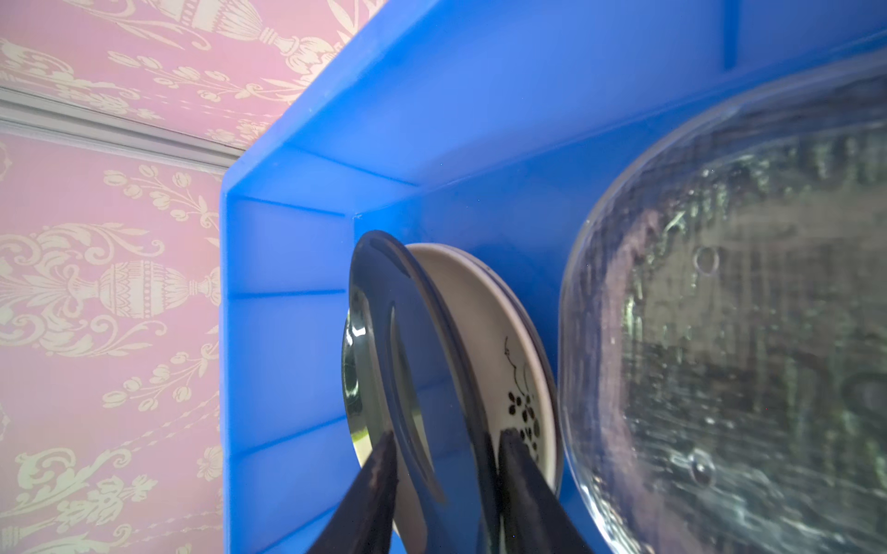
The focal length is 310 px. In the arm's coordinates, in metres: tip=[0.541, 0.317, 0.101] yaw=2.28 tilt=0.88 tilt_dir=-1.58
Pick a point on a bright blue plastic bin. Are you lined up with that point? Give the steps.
Bright blue plastic bin: pixel (463, 133)
Where the gripper would land if it went straight down: (524, 406)
Gap right in the image ≈ -0.016 m
Gap up in the image ≈ 0.109 m
Image right, in the arm's axes = (cos(yaw), sin(yaw)) = (cos(2.28), sin(2.28)) = (-0.651, 0.759)
Image up, in the arm's axes = (-sin(yaw), cos(yaw)) = (-0.759, -0.651)
Move = gap right × image right + gap up × image up = -0.016 × (-0.651, 0.759) + 0.109 × (-0.759, -0.651) = (-0.072, -0.083) m
New position = tip + move = (0.541, 0.317) + (-0.072, -0.083) = (0.469, 0.234) m
Distance to move = √((-0.072)² + (-0.083)²) = 0.110 m
Lined up (within 0.02 m)? 0.110 ≥ 0.02, so no
